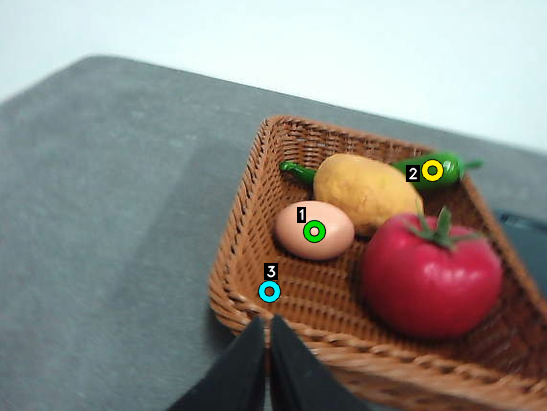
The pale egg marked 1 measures 0.06 m across.
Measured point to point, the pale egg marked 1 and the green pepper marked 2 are 0.14 m apart.
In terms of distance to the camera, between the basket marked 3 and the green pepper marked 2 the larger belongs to the green pepper.
